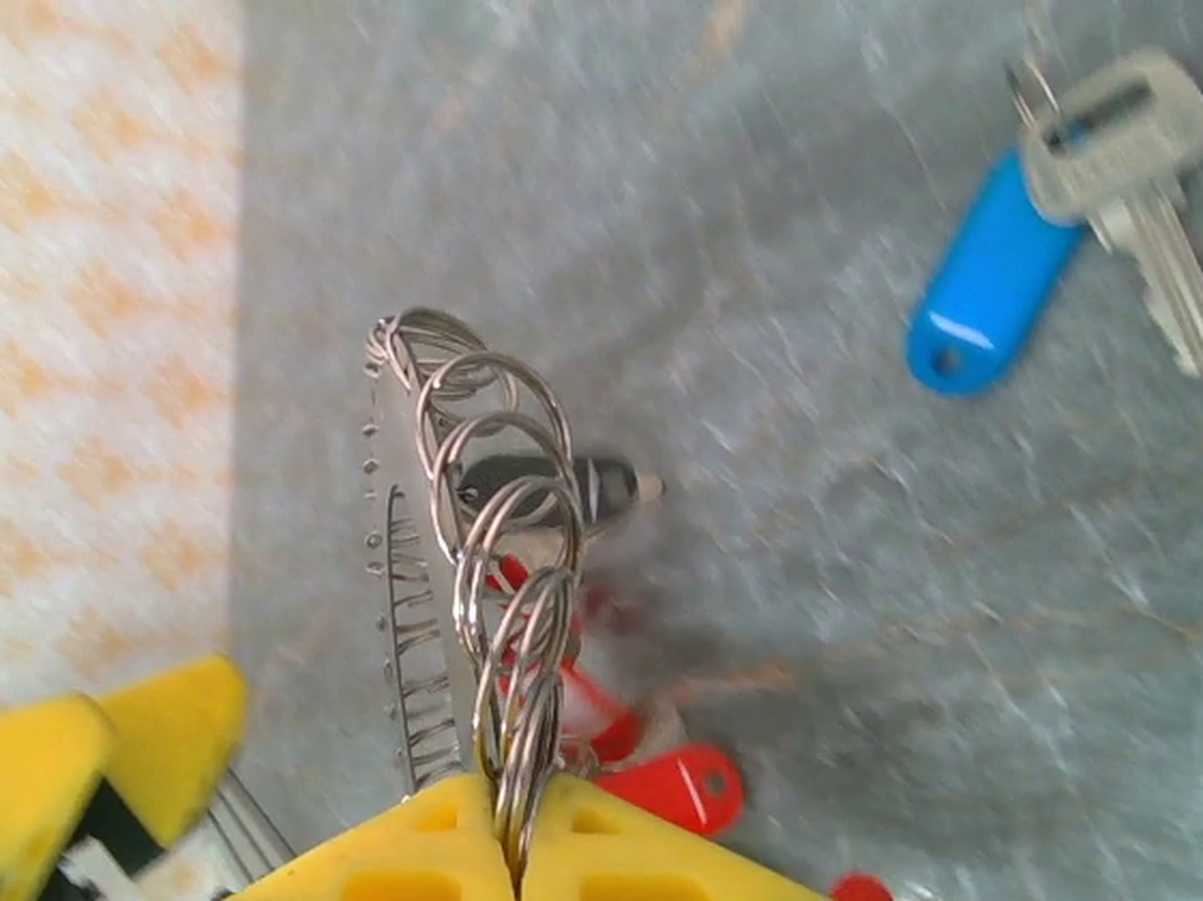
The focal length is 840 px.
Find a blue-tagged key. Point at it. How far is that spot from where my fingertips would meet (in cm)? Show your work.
Where the fingertips would meet: at (530, 823), depth: about 9.3 cm
Blue-tagged key: at (998, 277), depth: about 15.1 cm
Forward = object depth - fingertip depth = 15.1 - 9.3 = 5.8 cm
Right of the fingertips: about 8.5 cm
Down from the fingertips: about -7.7 cm
Total distance = sqrt(forward^2 + right^2 + down^2) = sqrt(5.8^2 + 8.5^2 + (-7.7)^2) = 12.9 cm
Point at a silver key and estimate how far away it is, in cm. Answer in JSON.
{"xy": [1107, 155], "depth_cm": 13.8}
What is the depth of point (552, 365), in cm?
28.3
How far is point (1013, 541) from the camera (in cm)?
15.2
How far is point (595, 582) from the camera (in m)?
0.26
